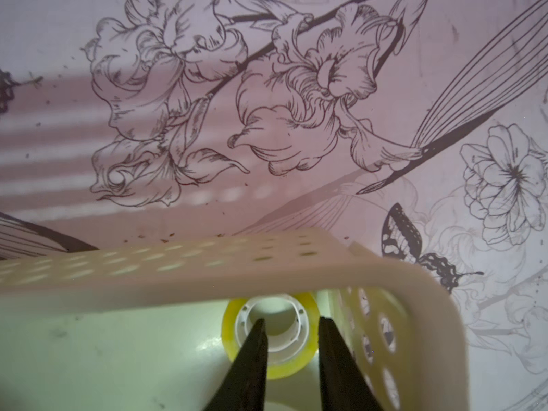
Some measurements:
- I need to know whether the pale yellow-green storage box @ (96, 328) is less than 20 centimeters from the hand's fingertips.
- yes
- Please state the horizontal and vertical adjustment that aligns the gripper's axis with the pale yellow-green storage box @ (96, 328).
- 10.9 centimeters left, 2.6 centimeters down
